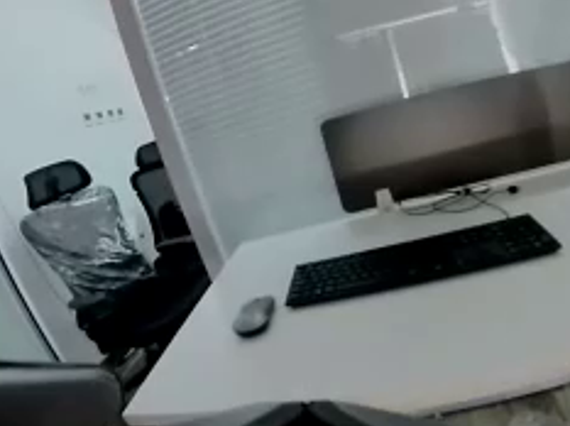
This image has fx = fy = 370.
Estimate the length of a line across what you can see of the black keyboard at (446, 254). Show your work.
Real size ~ 44.0 cm
Opposite edges: (289, 290), (547, 232)
Size in pixels = sqrt((547 - 289)**2 + (290 - 232)**2) = 264 px
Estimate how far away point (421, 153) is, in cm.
84.4
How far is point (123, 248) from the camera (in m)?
1.76
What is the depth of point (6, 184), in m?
1.59
